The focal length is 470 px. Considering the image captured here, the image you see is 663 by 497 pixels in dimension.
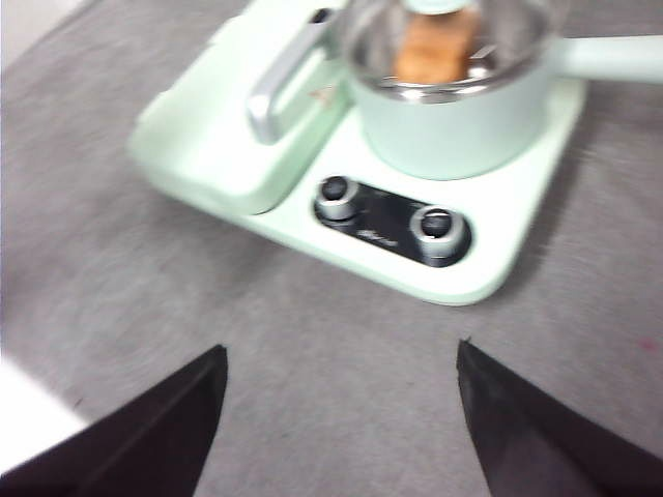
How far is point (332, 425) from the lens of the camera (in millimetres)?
344

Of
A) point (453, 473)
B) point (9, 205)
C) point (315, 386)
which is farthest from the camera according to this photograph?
point (9, 205)

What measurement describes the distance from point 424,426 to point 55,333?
0.36 m

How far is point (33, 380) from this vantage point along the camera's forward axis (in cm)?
42.7

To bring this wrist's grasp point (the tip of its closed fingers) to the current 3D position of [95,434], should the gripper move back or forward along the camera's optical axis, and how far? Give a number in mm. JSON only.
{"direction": "back", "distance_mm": 43}

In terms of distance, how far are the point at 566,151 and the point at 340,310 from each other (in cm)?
24.8

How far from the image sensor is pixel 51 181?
0.58 m

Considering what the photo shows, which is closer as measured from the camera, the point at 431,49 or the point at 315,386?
the point at 431,49

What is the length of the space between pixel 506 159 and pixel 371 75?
123 millimetres

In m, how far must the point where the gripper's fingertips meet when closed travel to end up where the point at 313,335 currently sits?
0.27

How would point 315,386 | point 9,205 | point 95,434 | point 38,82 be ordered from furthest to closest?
point 38,82 > point 9,205 > point 315,386 > point 95,434

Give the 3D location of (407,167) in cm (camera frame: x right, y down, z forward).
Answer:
(5.4, -6.4, 37.2)

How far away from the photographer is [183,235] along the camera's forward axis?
47.9cm

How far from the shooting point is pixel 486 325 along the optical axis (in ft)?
1.17

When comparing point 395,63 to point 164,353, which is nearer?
point 395,63

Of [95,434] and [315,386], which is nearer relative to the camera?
[95,434]

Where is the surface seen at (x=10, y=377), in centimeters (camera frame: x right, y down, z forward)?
(-30.6, 12.2, 43.5)

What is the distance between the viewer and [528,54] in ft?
0.95

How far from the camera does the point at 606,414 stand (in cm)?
30.7

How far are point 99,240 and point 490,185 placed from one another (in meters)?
0.40

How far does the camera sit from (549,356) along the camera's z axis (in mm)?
334

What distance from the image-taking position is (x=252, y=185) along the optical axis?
0.38 m

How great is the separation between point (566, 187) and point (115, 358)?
0.42 meters

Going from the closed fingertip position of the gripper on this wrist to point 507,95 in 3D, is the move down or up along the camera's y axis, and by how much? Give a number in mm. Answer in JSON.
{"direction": "up", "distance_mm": 128}

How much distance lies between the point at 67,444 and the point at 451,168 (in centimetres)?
32.1

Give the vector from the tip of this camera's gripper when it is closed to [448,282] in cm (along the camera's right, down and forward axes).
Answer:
(7.4, -0.5, 19.9)

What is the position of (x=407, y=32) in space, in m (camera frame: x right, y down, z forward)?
(0.051, -0.160, 0.350)
